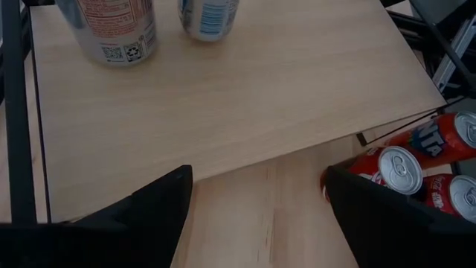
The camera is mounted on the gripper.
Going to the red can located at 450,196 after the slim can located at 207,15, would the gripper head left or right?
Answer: Right.
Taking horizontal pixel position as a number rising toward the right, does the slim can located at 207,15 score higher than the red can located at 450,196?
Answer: No.
